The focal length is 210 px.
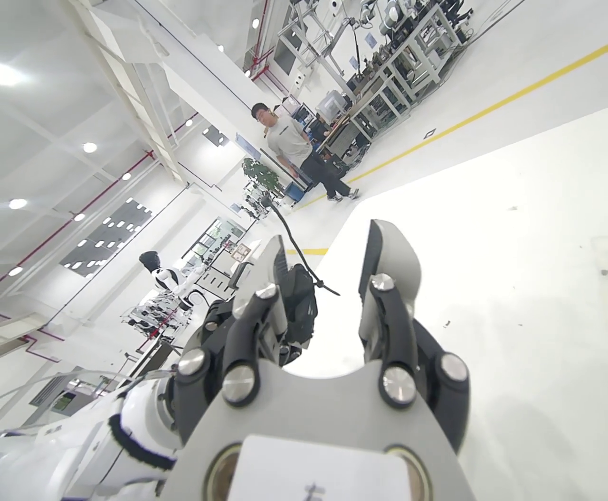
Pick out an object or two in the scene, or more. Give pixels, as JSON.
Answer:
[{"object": "zip tie", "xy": [291, 237]}]

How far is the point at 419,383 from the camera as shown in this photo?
0.065 m

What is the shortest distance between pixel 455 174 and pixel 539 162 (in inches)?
5.95

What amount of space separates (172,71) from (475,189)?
5558 millimetres

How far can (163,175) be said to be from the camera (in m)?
6.344

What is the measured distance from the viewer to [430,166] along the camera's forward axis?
1.982 meters

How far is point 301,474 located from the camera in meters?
0.045

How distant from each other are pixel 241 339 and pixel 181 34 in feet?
19.849

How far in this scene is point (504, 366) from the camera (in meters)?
0.220

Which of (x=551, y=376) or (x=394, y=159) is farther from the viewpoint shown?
(x=394, y=159)

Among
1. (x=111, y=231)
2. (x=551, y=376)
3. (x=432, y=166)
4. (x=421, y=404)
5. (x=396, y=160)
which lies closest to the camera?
(x=421, y=404)

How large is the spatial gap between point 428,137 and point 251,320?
2.849m

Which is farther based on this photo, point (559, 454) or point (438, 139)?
point (438, 139)

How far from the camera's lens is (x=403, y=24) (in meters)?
3.111

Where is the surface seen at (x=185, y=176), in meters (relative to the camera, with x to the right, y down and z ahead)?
(-3.992, -1.687, 6.183)

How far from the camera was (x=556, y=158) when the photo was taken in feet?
1.058

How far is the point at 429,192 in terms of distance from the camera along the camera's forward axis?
1.686 feet

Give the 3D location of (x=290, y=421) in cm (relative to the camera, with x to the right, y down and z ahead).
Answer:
(-0.8, 4.7, 5.4)
